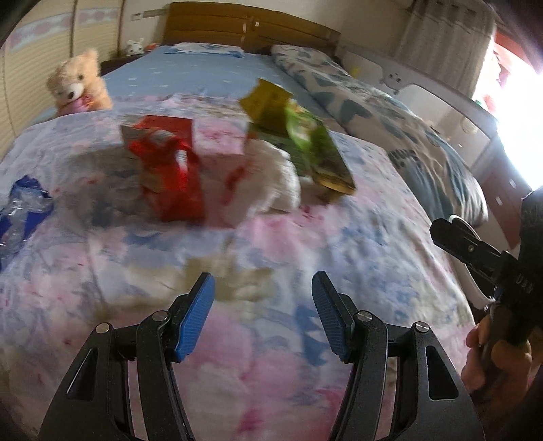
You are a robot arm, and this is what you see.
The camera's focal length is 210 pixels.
Q: Find the green snack bag. Give the pixel, then the depth in millimetres. Answer can't see it if you can't see it.
A: (305, 142), 194 mm
Q: I want to know how far the spot at pixel (204, 279) is from the camera. Measure in millimetres. Use a full sentence.
A: The camera sees the spot at pixel (204, 279) at a depth of 107 mm.
Q: If you measured from the camera, would the red wrapper or the spot at pixel (288, 149) be closer? Use a full sentence. Answer can't see it if you can't see it.
A: Of the spot at pixel (288, 149) and the red wrapper, the one nearer the lens is the red wrapper.
Q: Please give distance of the spot at pixel (241, 59) from the spot at pixel (200, 97). Measure in millimetres. Reply in plain English.
A: Straight-line distance, the spot at pixel (241, 59) to the spot at pixel (200, 97): 1142 mm.
Q: Locate a folded blue-patterned quilt and estimate the distance from the camera (millimetres). Answer can't see it if you can't see it.
A: (390, 112), 675 mm
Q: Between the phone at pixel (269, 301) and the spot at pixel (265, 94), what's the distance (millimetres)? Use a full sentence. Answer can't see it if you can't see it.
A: can't see it
Q: Is a floral bedspread in the frame? (Y/N)
A: Y
